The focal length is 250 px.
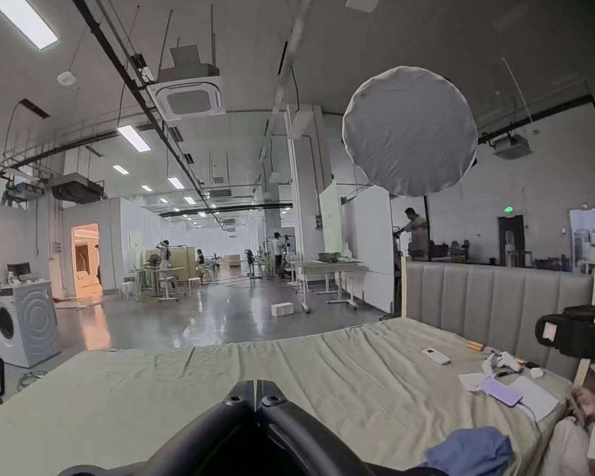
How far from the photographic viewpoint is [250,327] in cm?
313.5

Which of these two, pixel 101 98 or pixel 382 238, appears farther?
pixel 101 98

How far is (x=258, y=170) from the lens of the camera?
28.338 feet

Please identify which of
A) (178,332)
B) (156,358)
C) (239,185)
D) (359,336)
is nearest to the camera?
(156,358)

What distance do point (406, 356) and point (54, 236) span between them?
8726 millimetres

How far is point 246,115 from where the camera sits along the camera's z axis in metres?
6.939

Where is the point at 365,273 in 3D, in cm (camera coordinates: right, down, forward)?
(109.8, 55.0, 391.3)

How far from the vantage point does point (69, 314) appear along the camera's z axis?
11.576ft

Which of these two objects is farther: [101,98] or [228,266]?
[228,266]

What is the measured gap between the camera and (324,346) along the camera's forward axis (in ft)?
3.621

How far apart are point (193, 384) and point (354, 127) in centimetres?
157.9

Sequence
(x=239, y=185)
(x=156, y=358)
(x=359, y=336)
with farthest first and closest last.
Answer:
(x=239, y=185)
(x=359, y=336)
(x=156, y=358)

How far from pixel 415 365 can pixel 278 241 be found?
7.192m

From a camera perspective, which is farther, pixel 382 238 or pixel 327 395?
pixel 382 238

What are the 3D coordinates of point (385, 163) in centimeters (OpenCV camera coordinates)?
(57.7, -48.4, 153.5)

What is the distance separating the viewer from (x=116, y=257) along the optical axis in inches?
234.00

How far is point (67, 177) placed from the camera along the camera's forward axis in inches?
179.44

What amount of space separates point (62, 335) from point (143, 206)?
5.687m

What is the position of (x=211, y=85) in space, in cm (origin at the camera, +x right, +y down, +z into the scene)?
(-106.7, -215.5, 292.9)

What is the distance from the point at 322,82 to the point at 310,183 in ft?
9.066

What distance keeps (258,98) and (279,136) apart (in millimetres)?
1626

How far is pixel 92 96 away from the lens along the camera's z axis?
13.292 feet

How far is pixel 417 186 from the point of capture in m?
1.547
